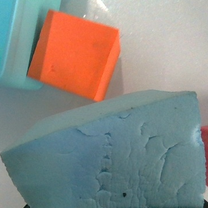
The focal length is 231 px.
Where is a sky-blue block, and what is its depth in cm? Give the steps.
Position in the image: (126, 162)
Edges: (22, 196), (205, 174)
Size in the image = sqrt((205 - 22)^2 + (196 - 174)^2) = 184 px
Physical size: about 5.9 cm
Depth = focal length * physical size / size in the image = 231 * 5.9 / 184 = 7.4 cm
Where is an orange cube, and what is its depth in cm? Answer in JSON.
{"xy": [74, 55], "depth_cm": 19.0}
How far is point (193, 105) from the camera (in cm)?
7.1
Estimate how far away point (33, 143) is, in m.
0.07
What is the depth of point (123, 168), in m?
0.07
